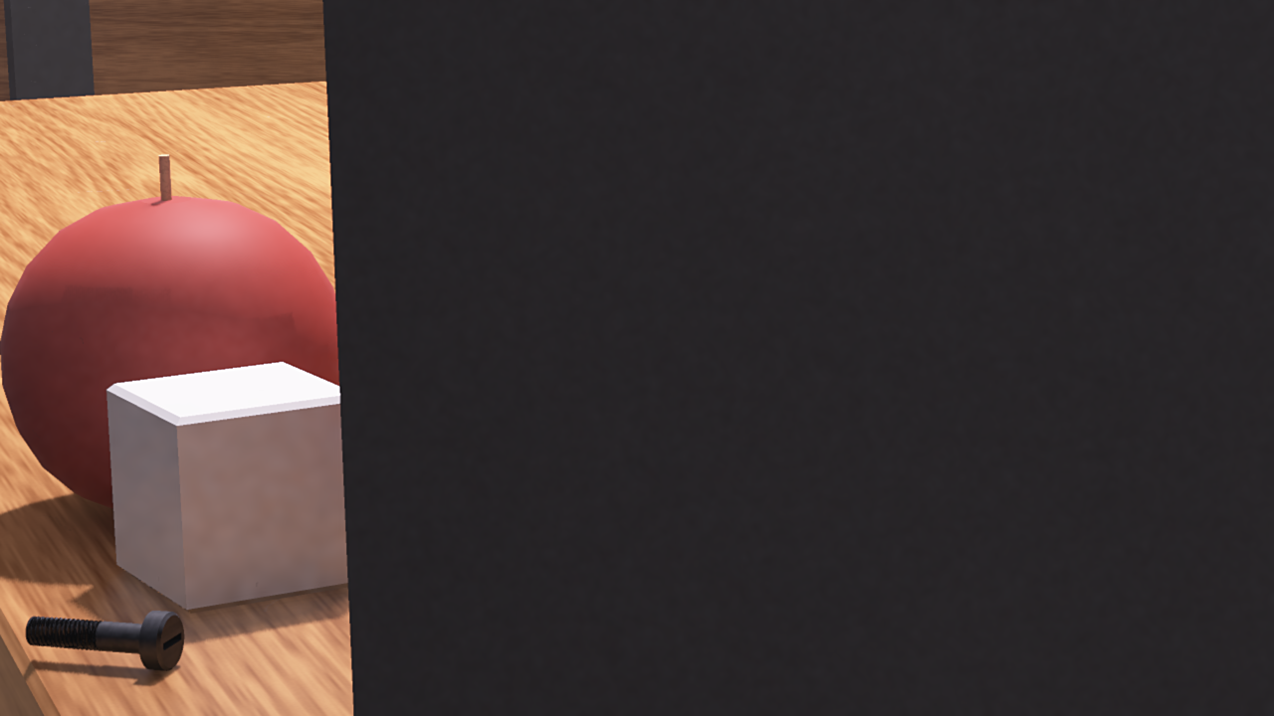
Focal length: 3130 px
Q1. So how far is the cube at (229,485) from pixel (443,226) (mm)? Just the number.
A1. 302

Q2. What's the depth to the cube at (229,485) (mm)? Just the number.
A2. 638

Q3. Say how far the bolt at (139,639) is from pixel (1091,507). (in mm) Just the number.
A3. 323

